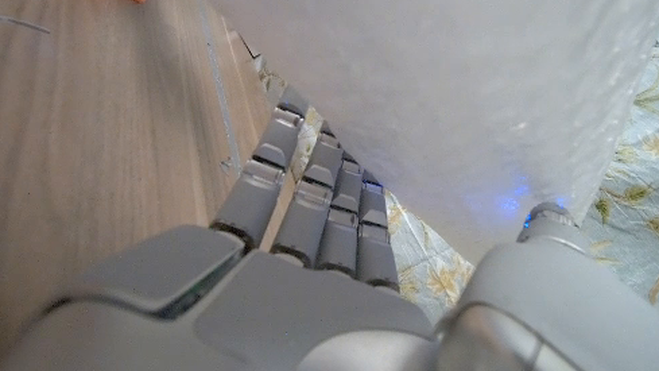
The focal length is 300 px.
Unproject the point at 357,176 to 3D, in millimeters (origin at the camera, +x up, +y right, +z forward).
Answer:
(4, 13, 133)

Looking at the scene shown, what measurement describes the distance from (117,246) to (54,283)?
1.37 inches

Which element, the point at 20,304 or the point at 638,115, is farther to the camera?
the point at 638,115

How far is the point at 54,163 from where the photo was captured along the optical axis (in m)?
0.14

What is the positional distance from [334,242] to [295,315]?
4.6 cm

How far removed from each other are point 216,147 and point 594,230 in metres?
0.56

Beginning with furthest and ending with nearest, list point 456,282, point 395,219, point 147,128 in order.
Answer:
point 395,219, point 456,282, point 147,128

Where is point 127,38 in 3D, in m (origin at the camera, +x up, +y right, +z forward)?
(0.105, -0.155, 0.257)

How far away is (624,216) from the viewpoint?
0.43 m

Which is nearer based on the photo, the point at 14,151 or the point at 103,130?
the point at 14,151

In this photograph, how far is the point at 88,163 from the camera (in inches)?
6.17

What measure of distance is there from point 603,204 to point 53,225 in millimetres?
641

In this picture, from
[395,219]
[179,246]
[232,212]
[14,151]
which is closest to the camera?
[179,246]

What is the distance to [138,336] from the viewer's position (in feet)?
0.16

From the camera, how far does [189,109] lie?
0.31m

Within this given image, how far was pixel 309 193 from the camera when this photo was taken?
115 millimetres

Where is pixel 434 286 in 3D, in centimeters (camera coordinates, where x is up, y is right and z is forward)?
(-15.4, 17.4, 46.9)

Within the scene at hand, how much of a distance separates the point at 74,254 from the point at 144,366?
4.29 inches

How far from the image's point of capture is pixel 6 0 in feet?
0.53

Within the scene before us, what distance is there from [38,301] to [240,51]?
770mm

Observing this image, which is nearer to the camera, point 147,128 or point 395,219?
point 147,128

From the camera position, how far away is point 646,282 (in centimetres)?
39.1

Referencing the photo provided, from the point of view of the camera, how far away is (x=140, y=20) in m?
0.30
